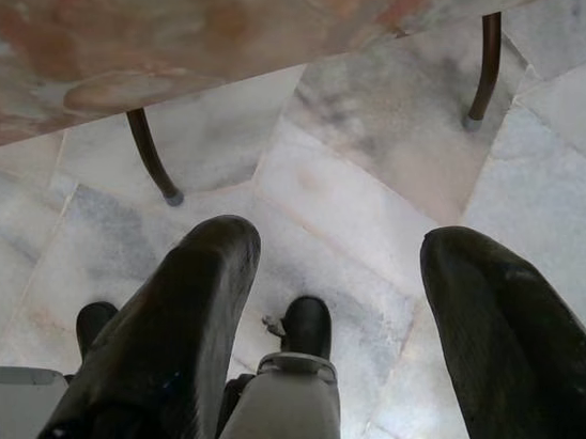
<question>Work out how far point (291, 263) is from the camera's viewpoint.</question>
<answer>Approx. 64.6 centimeters.</answer>
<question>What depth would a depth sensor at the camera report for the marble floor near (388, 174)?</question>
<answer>Approx. 64.8 centimeters.</answer>
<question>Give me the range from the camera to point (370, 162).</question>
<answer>Approx. 65.1 centimeters.</answer>
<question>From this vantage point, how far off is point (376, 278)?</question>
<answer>Approx. 63.9 centimeters.</answer>
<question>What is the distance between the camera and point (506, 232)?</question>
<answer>Approx. 63.4 centimeters.</answer>
